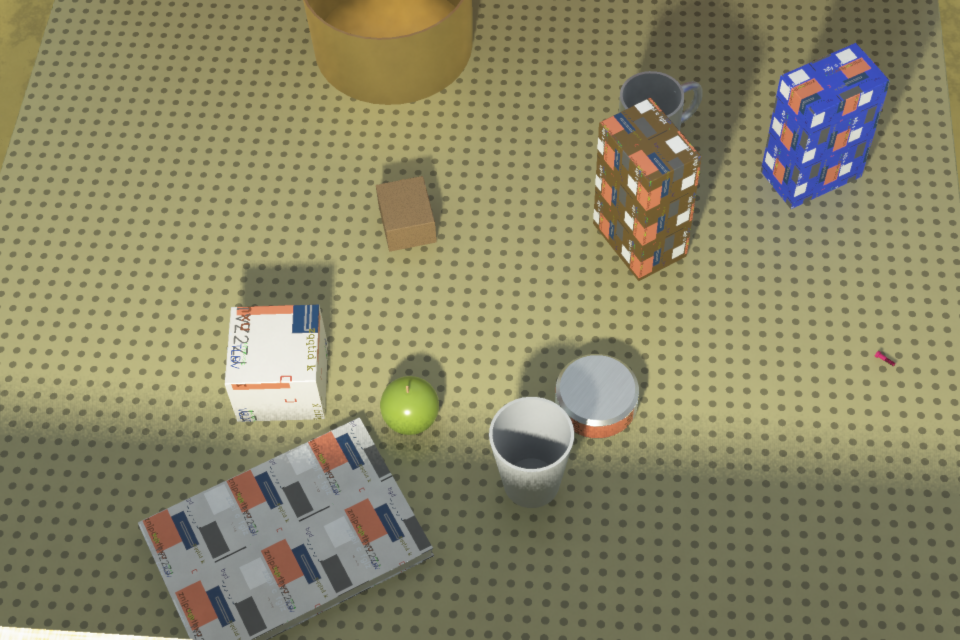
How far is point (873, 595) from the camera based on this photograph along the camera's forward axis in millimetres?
1446

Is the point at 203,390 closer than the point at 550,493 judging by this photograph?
No

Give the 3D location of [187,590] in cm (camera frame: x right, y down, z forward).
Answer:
(-28.1, 26.0, 145.0)

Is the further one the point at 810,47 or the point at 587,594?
the point at 810,47

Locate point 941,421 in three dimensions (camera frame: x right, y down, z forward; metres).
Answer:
(0.473, 0.104, 1.545)

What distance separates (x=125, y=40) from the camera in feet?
6.105

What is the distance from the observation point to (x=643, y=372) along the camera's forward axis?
5.203ft

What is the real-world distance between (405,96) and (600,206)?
11.60 inches

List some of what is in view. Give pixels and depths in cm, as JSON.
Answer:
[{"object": "cup", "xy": [531, 446], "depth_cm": 151.4}, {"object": "book", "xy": [286, 539], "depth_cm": 147.5}]

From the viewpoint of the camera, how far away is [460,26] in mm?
1748

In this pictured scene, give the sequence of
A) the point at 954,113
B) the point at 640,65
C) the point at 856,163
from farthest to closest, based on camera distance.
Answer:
the point at 954,113
the point at 640,65
the point at 856,163

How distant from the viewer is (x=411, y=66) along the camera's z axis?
1.740 m

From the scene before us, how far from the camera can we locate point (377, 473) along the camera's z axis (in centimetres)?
151.1

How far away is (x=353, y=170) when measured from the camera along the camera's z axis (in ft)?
5.714

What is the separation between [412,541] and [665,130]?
1.593 ft

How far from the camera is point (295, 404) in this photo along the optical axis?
153.9 cm

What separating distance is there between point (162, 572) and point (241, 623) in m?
0.097

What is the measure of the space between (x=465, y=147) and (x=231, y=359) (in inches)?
16.20
